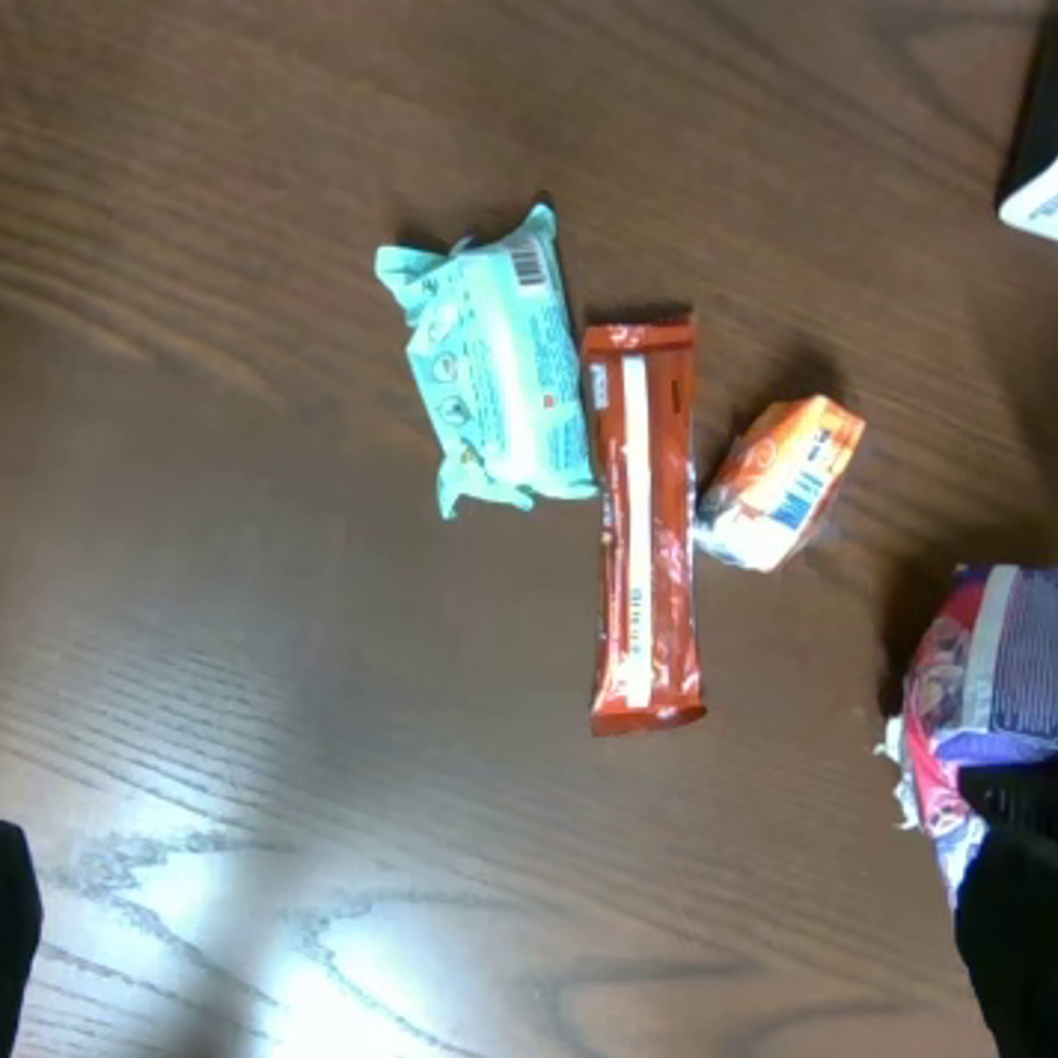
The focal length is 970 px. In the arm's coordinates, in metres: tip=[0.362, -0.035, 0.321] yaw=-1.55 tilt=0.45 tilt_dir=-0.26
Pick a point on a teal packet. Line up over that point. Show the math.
Teal packet: pixel (482, 298)
Going straight down, the gripper lands at: (390, 590)
Error right in the image: about 0.035 m
Error up in the image: about 0.120 m
Image right, in the arm's axes = (cos(yaw), sin(yaw)) = (cos(-1.55), sin(-1.55)) = (0.021, -1.000)
Image up, in the arm's axes = (-sin(yaw), cos(yaw)) = (1.000, 0.021)
Move = error right * image right + error up * image up = 0.035 * (0.021, -1.000) + 0.120 * (1.000, 0.021) = (0.121, -0.032) m
New position = tip + move = (0.362, -0.035) + (0.121, -0.032) = (0.483, -0.067) m
Distance to move = sqrt(0.121^2 + (-0.032)^2) = 0.125 m
Already lined up (within 0.02 m)? 0.125 >= 0.02, so no
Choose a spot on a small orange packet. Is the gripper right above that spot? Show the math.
Small orange packet: pixel (643, 358)
Going straight down, the gripper lands at: (390, 590)
Error right in the image: about 0.105 m
Error up in the image: about 0.102 m
Image right, in the arm's axes = (cos(yaw), sin(yaw)) = (cos(-1.55), sin(-1.55)) = (0.021, -1.000)
Image up, in the arm's axes = (-sin(yaw), cos(yaw)) = (1.000, 0.021)
Move = error right * image right + error up * image up = 0.105 * (0.021, -1.000) + 0.102 * (1.000, 0.021) = (0.104, -0.103) m
New position = tip + move = (0.362, -0.035) + (0.104, -0.103) = (0.466, -0.138) m
Distance to move = sqrt(0.104^2 + (-0.103)^2) = 0.146 m
Lined up (within 0.02 m)? 0.146 >= 0.02, so no
